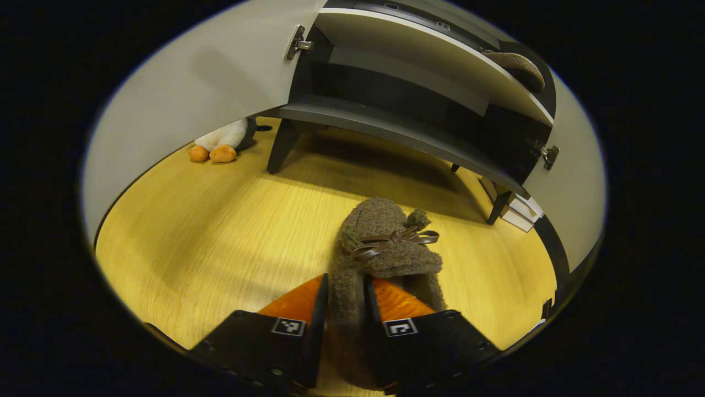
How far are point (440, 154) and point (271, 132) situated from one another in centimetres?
39.8

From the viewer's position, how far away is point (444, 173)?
0.446m

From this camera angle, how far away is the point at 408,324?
61 millimetres

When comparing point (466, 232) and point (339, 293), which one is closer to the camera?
point (339, 293)

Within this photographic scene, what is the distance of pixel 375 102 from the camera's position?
15.80 inches

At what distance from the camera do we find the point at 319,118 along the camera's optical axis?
0.210 metres

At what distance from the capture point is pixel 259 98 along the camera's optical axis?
141 mm

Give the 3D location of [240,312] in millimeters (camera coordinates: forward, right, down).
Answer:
(61, -58, 67)

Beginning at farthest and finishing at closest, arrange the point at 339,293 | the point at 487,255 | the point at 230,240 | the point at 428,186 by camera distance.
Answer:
the point at 428,186 → the point at 487,255 → the point at 230,240 → the point at 339,293

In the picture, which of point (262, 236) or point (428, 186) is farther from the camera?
point (428, 186)

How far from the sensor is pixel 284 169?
280mm

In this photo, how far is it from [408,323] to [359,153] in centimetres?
38.6

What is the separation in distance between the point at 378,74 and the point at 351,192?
1.196 feet

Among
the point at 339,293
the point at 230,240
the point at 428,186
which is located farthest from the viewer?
the point at 428,186

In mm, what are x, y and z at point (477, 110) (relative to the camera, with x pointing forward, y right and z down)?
(353, 378, -304)

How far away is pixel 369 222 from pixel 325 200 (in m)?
0.101

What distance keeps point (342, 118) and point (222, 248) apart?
232 millimetres

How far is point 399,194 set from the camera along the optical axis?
0.988ft

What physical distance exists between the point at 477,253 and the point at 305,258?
0.267 metres

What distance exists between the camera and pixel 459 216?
29.4cm

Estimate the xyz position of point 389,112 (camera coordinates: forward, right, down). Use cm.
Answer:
(36.2, 9.2, -23.4)

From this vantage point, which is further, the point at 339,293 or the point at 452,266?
the point at 452,266

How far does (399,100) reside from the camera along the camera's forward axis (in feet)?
1.280
